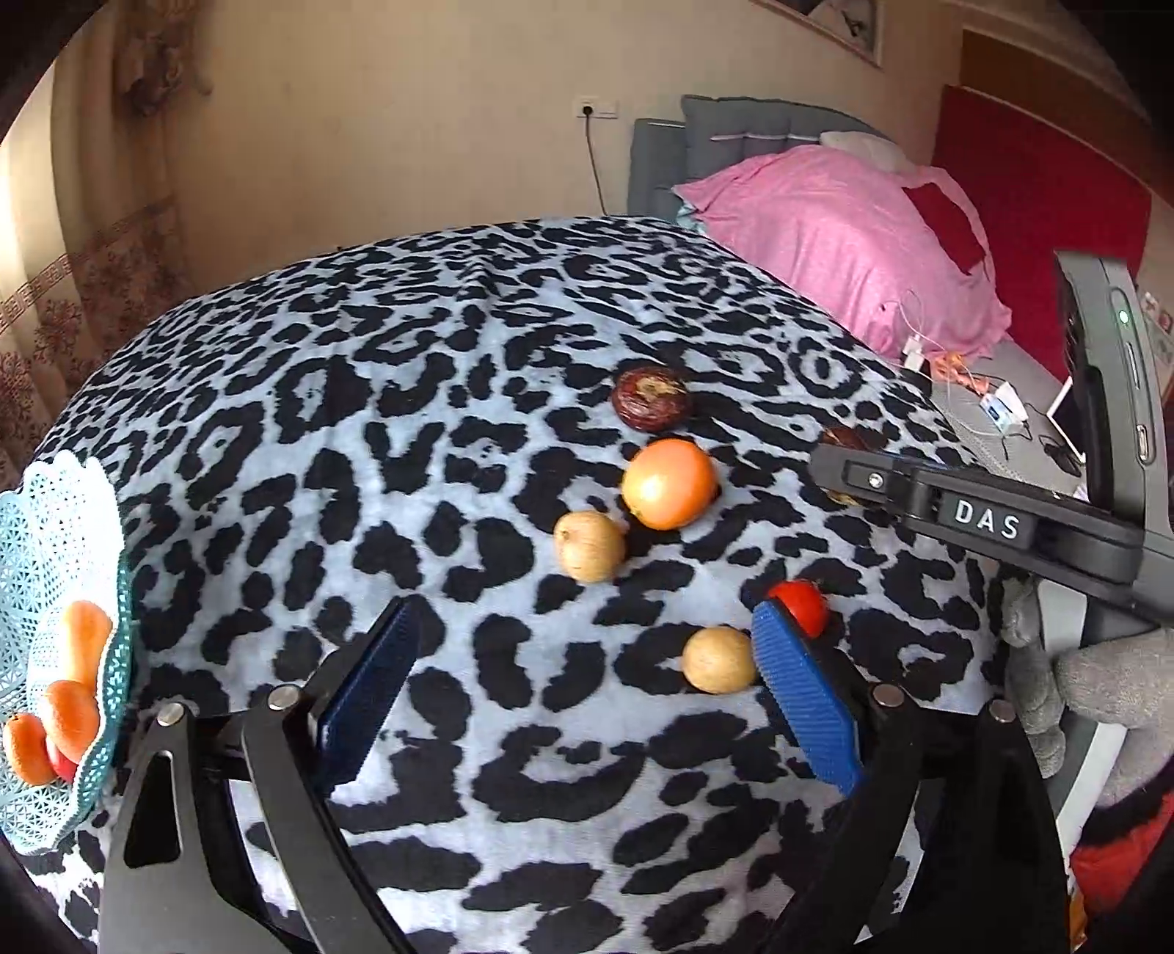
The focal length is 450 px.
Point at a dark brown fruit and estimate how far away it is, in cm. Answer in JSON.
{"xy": [650, 398], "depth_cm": 22.8}
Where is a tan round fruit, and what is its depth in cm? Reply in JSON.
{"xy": [715, 660], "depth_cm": 14.0}
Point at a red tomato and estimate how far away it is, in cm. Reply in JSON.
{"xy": [800, 597], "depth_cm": 15.4}
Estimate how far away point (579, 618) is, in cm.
16.7
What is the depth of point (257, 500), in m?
0.188
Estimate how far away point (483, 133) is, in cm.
120.2
